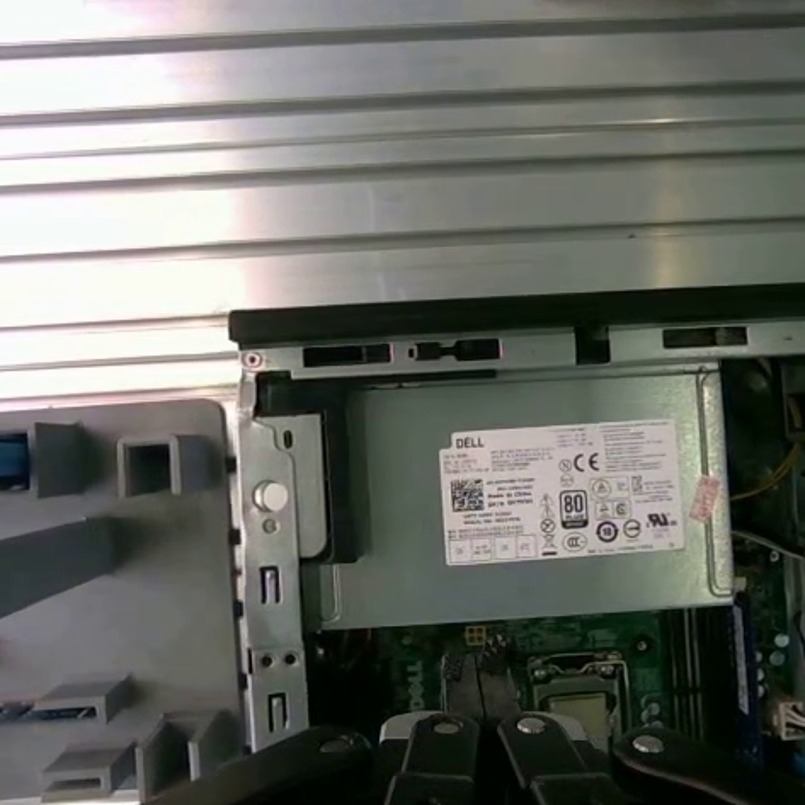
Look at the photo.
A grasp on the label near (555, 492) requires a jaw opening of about 4 centimeters.
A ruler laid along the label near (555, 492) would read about 8 centimeters.
